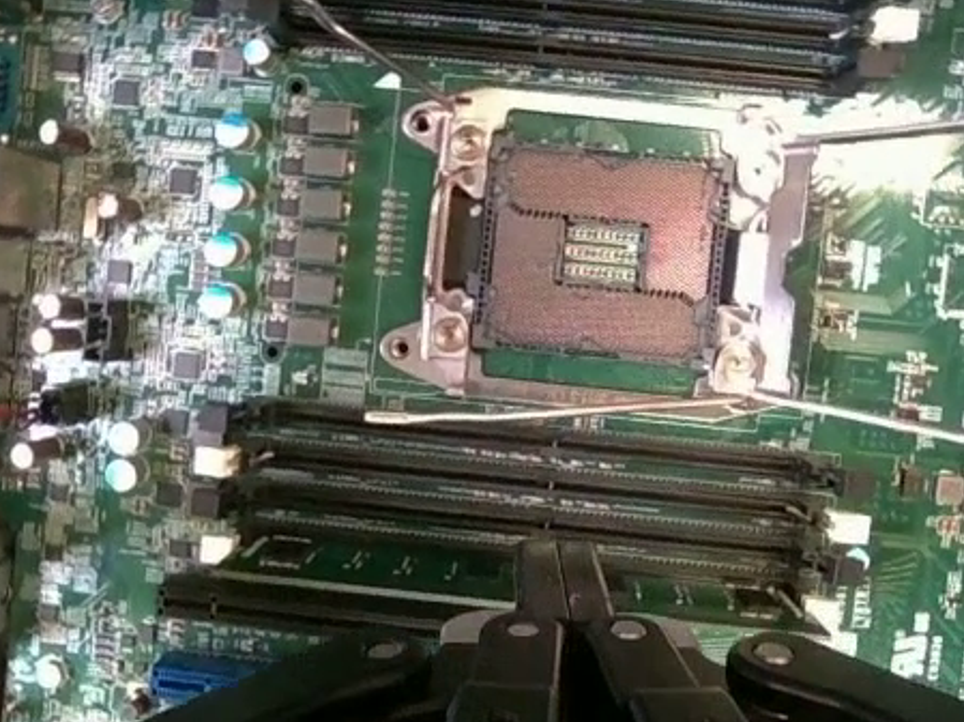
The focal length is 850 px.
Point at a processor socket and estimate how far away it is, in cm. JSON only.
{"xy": [591, 256], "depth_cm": 20.7}
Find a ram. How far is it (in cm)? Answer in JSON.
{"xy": [454, 561], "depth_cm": 20.9}
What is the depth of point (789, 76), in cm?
20.2
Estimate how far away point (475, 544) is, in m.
0.210
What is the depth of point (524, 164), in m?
0.207
